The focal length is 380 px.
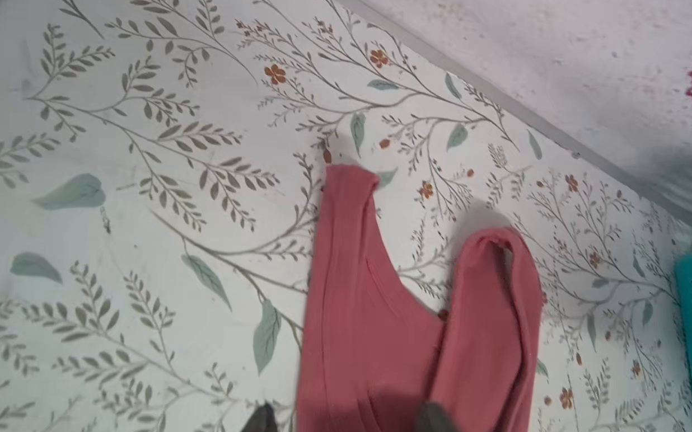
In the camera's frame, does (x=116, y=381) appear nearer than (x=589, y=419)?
Yes

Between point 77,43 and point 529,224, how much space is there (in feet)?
1.200

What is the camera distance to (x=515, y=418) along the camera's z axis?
0.937 feet

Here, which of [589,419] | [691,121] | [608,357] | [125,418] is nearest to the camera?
[125,418]

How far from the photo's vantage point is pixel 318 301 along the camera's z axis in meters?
0.249

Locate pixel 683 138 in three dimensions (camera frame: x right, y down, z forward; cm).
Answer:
(37.4, -8.1, 40.6)

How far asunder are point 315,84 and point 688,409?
49.3 cm

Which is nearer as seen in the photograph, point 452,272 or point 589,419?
point 452,272

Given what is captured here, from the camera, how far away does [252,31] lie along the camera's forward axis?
26.9cm

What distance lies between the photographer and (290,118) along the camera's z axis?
0.268 meters

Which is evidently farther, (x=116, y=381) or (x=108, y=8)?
(x=108, y=8)

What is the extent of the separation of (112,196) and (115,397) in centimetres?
10.0

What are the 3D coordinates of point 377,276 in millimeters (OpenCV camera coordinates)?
(22, 40, 269)

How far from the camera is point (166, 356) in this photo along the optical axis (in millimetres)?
210

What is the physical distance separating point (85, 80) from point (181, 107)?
5.1 centimetres

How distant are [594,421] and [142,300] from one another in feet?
1.242

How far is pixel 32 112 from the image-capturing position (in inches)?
8.14

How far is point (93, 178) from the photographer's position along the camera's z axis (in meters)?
0.212

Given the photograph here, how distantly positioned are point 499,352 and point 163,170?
264 millimetres

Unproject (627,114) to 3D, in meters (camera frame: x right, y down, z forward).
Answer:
(0.303, -0.103, 0.395)

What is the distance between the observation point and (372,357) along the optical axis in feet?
0.837

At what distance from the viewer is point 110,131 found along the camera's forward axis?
0.220 m

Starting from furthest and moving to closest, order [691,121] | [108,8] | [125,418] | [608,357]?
1. [691,121]
2. [608,357]
3. [108,8]
4. [125,418]
